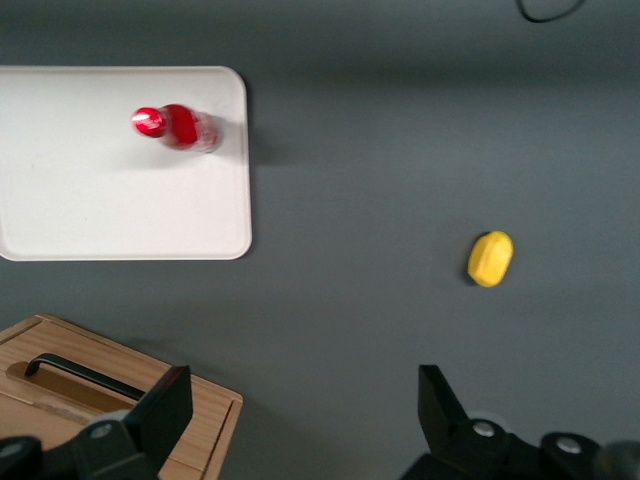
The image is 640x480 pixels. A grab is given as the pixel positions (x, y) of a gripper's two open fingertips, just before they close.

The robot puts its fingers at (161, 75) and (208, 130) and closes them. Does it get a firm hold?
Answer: No

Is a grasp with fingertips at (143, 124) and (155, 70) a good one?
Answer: No

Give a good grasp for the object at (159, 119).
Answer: [[165, 153], [174, 99]]

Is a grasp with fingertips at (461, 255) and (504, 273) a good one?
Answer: Yes

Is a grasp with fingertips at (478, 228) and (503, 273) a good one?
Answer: Yes

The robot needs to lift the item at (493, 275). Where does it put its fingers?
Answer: [[471, 230], [510, 265]]

